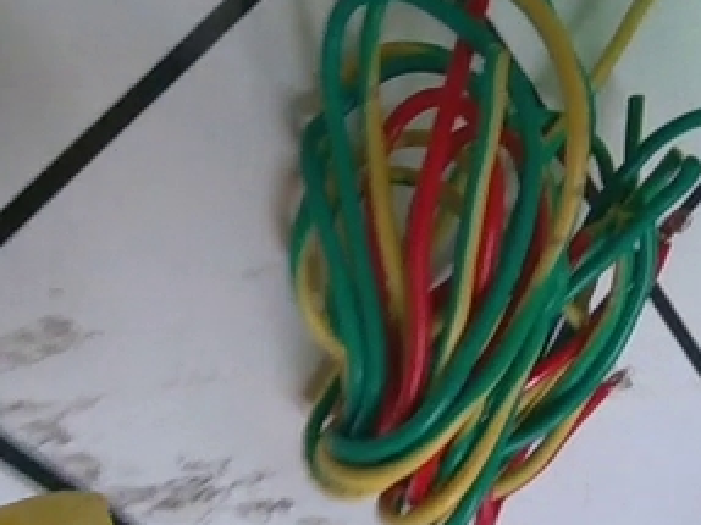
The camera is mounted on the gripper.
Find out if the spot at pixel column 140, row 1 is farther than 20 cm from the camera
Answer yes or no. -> no
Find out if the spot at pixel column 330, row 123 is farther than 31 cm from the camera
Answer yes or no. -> no
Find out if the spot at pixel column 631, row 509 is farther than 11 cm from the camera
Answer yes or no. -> yes
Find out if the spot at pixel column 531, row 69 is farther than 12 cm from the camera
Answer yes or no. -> yes
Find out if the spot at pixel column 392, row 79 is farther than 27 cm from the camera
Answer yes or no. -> no
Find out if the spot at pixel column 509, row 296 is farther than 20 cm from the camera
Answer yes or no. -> no
